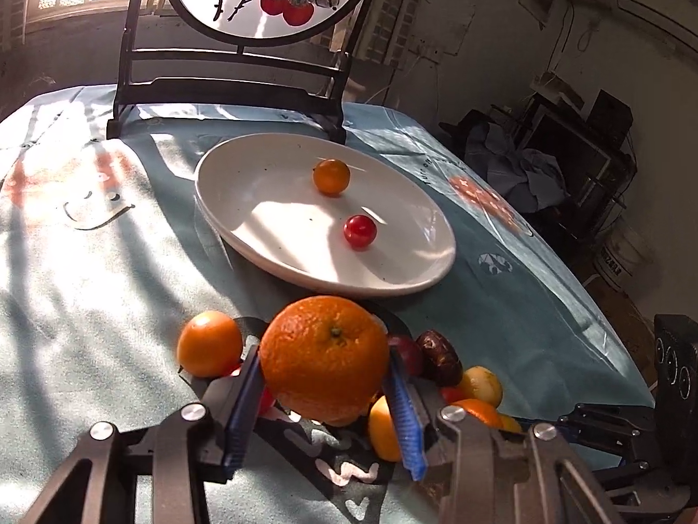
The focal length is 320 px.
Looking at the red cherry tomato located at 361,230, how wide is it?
0.029 m.
